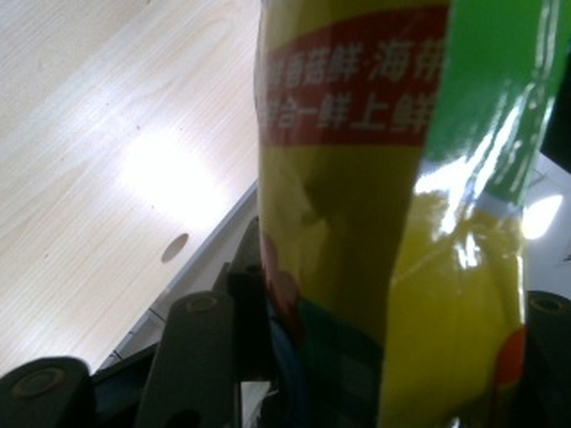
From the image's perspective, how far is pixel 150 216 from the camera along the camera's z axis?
1.426 ft

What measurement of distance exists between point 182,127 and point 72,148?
111 mm

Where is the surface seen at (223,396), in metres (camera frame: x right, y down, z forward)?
(-0.009, 0.026, 0.055)

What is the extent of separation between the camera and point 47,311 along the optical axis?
39.2 cm

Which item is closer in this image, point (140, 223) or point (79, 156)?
point (79, 156)

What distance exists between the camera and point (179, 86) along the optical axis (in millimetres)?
321

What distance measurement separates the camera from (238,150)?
1.671 feet

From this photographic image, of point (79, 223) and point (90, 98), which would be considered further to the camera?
point (79, 223)

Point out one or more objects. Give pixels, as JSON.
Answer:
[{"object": "glossy yellow-and-green foil pouch", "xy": [384, 223]}]

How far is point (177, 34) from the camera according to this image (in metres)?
0.281

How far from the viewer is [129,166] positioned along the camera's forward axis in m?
0.341

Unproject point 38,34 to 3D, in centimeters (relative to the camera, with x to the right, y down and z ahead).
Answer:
(-12.3, -9.0, 20.3)

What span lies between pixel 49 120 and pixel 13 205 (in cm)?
6.8

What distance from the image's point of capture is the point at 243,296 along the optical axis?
8.1 cm

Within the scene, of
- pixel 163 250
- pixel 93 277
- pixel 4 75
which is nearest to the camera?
pixel 4 75

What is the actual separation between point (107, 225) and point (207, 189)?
0.161 m

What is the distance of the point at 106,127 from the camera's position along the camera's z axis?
287 millimetres
